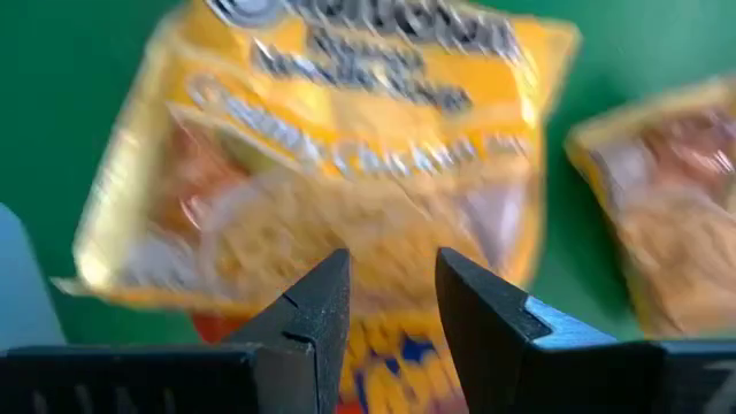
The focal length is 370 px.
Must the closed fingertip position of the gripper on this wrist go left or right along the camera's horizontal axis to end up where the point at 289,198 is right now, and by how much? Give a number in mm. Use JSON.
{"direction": "left", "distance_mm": 34}

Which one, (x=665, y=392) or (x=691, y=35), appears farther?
(x=691, y=35)

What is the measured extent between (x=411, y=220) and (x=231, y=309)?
0.062 metres

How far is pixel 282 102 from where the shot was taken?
0.113 metres

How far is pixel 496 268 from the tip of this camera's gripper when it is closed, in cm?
3.4

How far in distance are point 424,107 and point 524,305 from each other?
74 mm

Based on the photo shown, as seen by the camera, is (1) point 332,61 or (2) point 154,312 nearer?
(1) point 332,61

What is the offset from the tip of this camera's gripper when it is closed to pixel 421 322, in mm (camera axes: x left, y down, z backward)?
(-8, 20, -16)

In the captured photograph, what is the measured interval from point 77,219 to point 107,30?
0.074 meters

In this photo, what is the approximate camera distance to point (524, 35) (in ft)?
0.430

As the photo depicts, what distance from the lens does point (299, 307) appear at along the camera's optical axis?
71 mm

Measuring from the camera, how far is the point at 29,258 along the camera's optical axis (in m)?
0.147

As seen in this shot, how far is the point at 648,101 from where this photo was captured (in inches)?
7.45

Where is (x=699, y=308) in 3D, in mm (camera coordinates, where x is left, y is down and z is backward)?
(-154, 47, -172)

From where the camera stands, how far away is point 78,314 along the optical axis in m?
0.156

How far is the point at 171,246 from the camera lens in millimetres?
110

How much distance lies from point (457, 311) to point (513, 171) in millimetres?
59

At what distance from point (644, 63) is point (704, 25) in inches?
1.43

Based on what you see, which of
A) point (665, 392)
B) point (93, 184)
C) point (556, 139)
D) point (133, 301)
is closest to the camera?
point (665, 392)

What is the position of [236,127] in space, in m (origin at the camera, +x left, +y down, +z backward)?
(0.039, -0.024, -0.111)

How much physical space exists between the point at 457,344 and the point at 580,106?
0.150 metres

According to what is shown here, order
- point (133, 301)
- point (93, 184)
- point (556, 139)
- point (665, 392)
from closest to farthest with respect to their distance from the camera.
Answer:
point (665, 392) → point (133, 301) → point (93, 184) → point (556, 139)

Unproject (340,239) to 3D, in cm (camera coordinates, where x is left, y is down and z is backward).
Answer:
(0.8, 1.0, -11.6)

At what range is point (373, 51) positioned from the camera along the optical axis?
0.122m

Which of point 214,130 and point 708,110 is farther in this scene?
point 708,110

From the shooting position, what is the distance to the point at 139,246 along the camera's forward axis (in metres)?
0.109

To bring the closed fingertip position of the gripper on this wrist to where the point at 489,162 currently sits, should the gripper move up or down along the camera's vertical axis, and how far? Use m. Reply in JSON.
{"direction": "up", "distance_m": 0.033}
